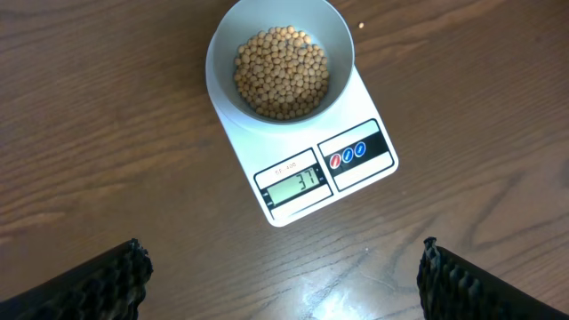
Q: Does the scale at x=268, y=150 lie left or right of the jaws?
A: left
Q: Which direction and how far sideways to align the fingertips with the bowl at x=223, y=44? I need it in inches. Leave out the unit. Count left as positive.
A: 2.2
Q: wrist view, how much up or down to line the jaws with the bowl at x=223, y=44? I need it in inches. Leave out the unit. Use signs: + is down.
A: -2.0
